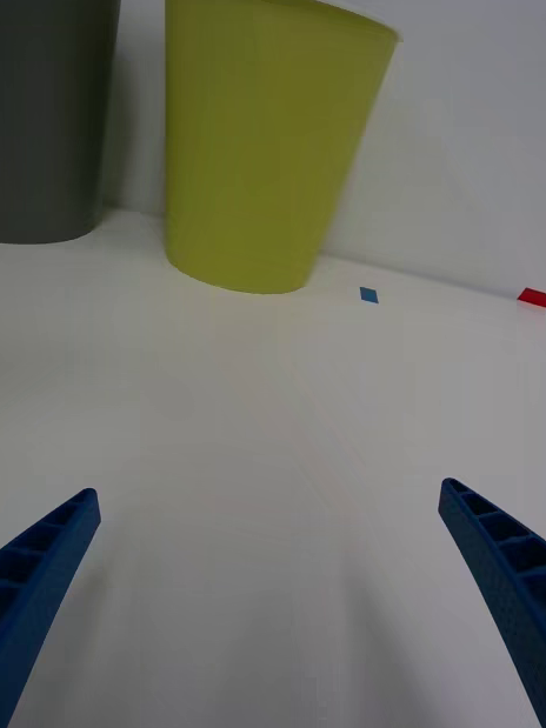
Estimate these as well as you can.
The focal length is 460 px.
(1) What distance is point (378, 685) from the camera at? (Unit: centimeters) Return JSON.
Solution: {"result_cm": 17.2}
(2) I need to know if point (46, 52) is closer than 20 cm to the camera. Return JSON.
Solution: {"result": false}
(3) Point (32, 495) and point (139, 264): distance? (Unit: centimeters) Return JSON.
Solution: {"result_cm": 28.8}
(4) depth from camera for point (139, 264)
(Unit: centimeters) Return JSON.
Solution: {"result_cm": 44.8}
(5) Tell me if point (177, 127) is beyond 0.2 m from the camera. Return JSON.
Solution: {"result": true}
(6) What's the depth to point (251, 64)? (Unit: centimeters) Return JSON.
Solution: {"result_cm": 33.0}
